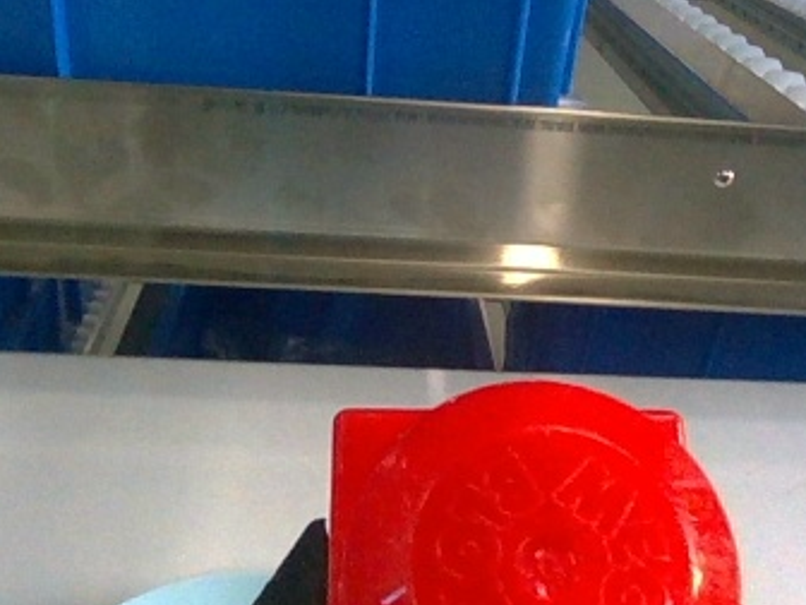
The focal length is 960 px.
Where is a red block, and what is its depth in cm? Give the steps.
Location: (533, 562)
Opposite edges: (329, 584), (737, 592)
Size in the image = √((737 - 329)² + (592 - 584)²) = 408 px
Physical size ≈ 3.1 cm
Depth = focal length · physical size / size in the image = 960 · 3.1 / 408 = 7.3 cm
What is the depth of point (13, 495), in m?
0.46
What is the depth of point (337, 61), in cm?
42.6
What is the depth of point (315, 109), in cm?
42.5
